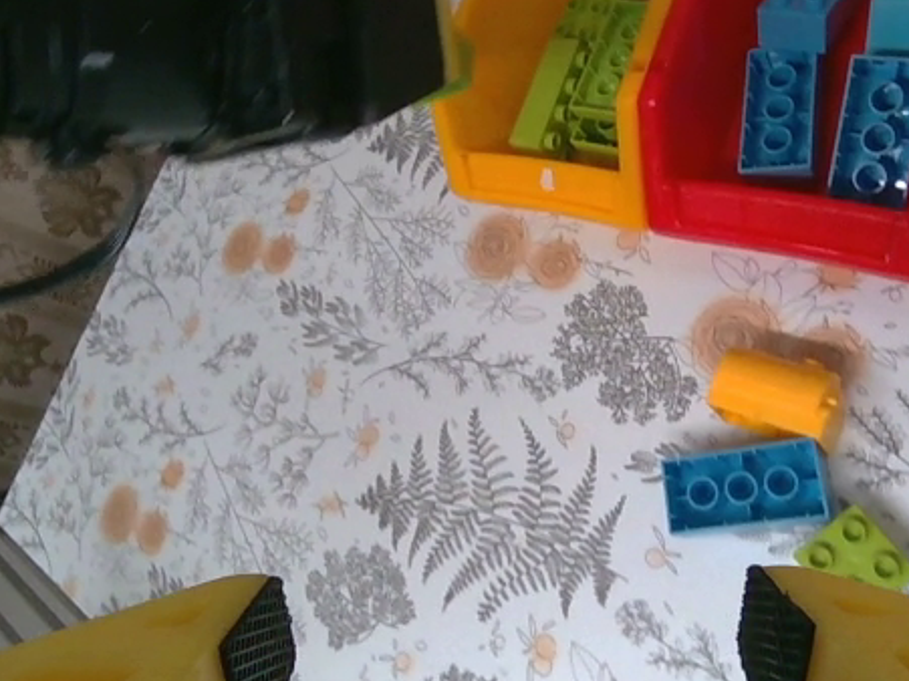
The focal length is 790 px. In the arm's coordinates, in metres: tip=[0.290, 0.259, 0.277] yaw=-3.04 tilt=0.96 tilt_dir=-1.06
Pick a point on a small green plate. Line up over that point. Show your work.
Small green plate: pixel (857, 547)
Where the gripper would land: (855, 629)
Gap right in the image ≈ 0.009 m
Gap up in the image ≈ 0.028 m
Image right, in the arm's axes = (cos(yaw), sin(yaw)) = (cos(-3.04), sin(-3.04)) = (-0.995, -0.101)
Image up, in the arm's axes = (-sin(yaw), cos(yaw)) = (0.101, -0.995)
Move = gap right × image right + gap up × image up = 0.009 × (-0.995, -0.101) + 0.028 × (0.101, -0.995) = (-0.006, -0.029) m
Target = tip + move = (0.290, 0.259) + (-0.006, -0.029) = (0.284, 0.230) m
Distance to move = √((-0.006)² + (-0.029)²) = 0.030 m
Lined up already (within 0.02 m)? 0.030 ≥ 0.02, so no
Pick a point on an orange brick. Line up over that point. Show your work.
Orange brick: pixel (776, 395)
Where the gripper would land: (855, 629)
Gap right in the image ≈ -0.008 m
Gap up in the image ≈ 0.085 m
Image right, in the arm's axes = (cos(yaw), sin(yaw)) = (cos(-3.04), sin(-3.04)) = (-0.995, -0.101)
Image up, in the arm's axes = (-sin(yaw), cos(yaw)) = (0.101, -0.995)
Move = gap right × image right + gap up × image up = -0.008 × (-0.995, -0.101) + 0.085 × (0.101, -0.995) = (0.017, -0.084) m
Target = tip + move = (0.290, 0.259) + (0.017, -0.084) = (0.307, 0.175) m
Distance to move = √(0.017² + (-0.084)²) = 0.086 m
Lined up already (within 0.02 m)? 0.086 ≥ 0.02, so no
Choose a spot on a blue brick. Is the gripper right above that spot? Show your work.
Blue brick: pixel (744, 484)
Where the gripper would land: (855, 629)
Gap right in the image ≈ -0.029 m
Gap up in the image ≈ 0.056 m
Image right, in the arm's axes = (cos(yaw), sin(yaw)) = (cos(-3.04), sin(-3.04)) = (-0.995, -0.101)
Image up, in the arm's axes = (-sin(yaw), cos(yaw)) = (0.101, -0.995)
Move = gap right × image right + gap up × image up = -0.029 × (-0.995, -0.101) + 0.056 × (0.101, -0.995) = (0.035, -0.053) m
Target = tip + move = (0.290, 0.259) + (0.035, -0.053) = (0.325, 0.206) m
Distance to move = √(0.035² + (-0.053)²) = 0.064 m
Lined up (within 0.02 m)? 0.064 ≥ 0.02, so no
